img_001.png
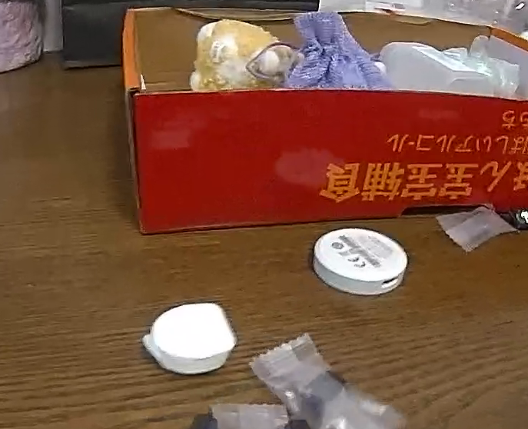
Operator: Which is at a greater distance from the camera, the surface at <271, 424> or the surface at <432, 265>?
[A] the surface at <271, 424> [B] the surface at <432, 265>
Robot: B
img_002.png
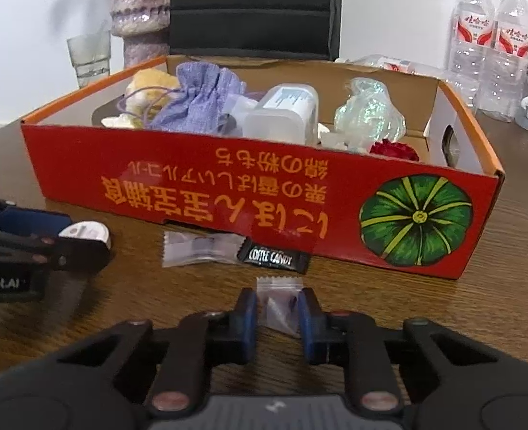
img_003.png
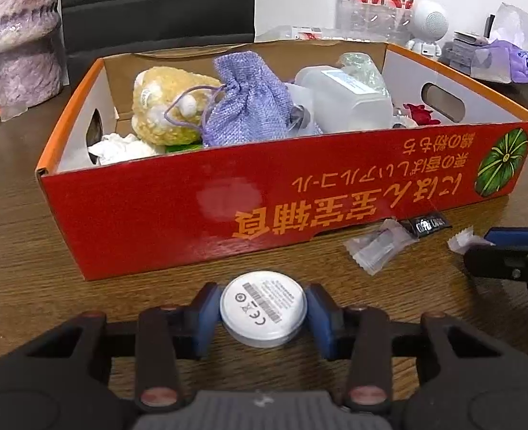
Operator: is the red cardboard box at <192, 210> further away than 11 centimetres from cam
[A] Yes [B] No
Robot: A
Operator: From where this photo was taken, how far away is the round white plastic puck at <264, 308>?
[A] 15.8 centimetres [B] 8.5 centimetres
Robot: A
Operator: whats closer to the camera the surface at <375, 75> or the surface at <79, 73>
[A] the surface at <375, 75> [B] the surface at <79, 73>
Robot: A
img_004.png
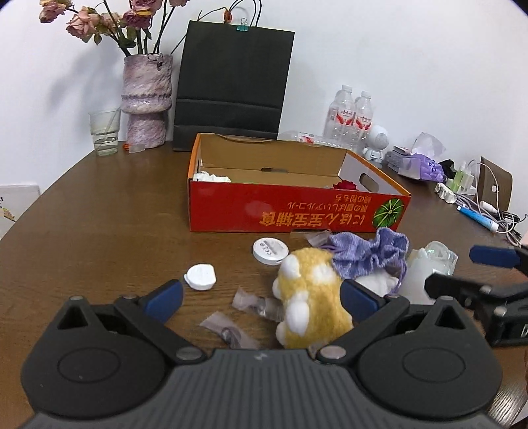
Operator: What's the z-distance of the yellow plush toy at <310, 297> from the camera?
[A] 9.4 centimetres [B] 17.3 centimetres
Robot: B
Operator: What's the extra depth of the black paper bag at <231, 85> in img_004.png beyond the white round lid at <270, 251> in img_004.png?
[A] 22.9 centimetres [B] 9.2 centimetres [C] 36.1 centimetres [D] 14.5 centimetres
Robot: A
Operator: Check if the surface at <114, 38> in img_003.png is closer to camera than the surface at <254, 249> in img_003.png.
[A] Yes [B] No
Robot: B
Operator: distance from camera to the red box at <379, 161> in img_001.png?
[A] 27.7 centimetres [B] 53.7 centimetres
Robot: A
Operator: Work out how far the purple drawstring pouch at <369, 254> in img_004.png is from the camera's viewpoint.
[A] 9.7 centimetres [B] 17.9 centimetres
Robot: B
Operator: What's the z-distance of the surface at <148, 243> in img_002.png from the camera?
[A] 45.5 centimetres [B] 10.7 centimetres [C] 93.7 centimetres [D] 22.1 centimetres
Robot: D
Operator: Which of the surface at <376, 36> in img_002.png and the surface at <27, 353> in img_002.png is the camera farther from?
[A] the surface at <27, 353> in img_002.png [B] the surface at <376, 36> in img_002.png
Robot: B
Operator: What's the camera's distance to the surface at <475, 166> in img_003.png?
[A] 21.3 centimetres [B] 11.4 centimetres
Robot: A
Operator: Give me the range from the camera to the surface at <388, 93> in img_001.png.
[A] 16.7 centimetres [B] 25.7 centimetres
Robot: B
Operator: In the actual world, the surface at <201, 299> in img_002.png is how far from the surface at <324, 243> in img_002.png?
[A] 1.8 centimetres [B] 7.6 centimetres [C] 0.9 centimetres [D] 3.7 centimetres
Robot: B
